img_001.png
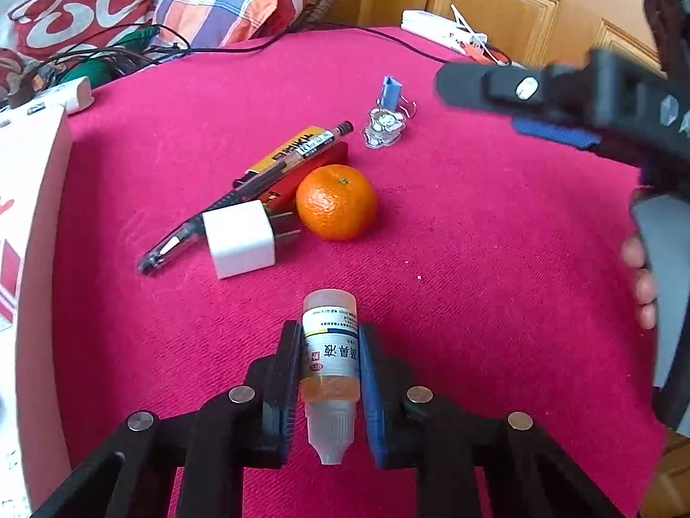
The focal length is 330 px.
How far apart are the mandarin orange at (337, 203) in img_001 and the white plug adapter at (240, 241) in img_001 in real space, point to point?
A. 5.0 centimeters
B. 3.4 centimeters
A.
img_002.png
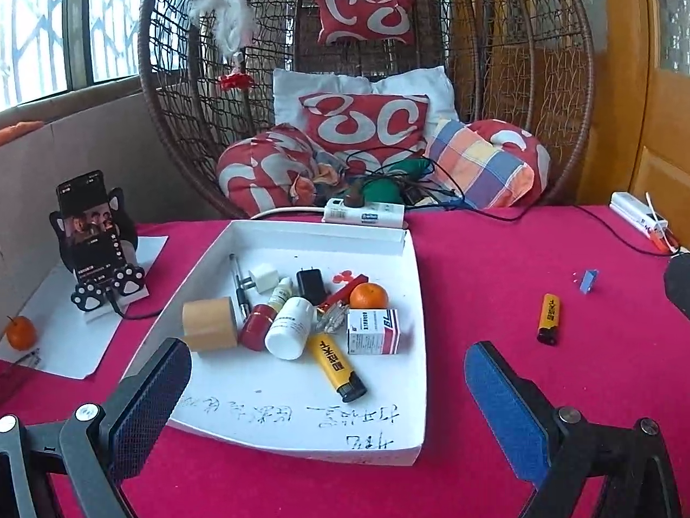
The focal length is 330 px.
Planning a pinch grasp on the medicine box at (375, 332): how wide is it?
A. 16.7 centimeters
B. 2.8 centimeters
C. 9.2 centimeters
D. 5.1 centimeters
D.
